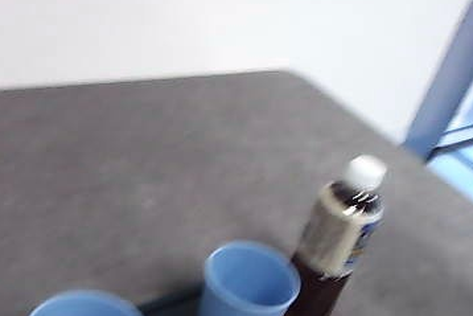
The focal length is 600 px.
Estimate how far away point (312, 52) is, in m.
1.276
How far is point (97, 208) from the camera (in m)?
0.699
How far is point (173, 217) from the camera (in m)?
0.733
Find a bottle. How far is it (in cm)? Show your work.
Position in the image: (345, 216)
Edges: (302, 233), (357, 260)
Size in pixels = sqrt((357 - 302)^2 + (260 - 233)^2) = 61 px
Real size: about 5.9 cm
Depth = focal length * real size / size in pixels = 600 * 5.9 / 61 = 58.0 cm
